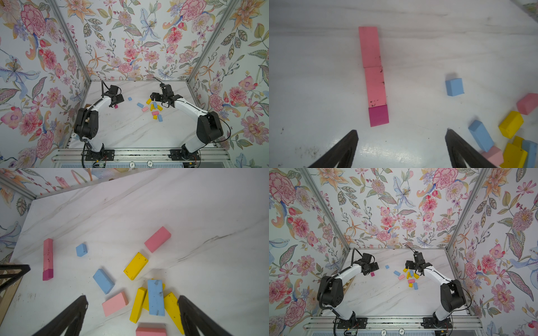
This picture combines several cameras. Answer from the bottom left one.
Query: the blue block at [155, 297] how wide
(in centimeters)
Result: 2.9
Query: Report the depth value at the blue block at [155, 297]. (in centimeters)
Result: 18.5
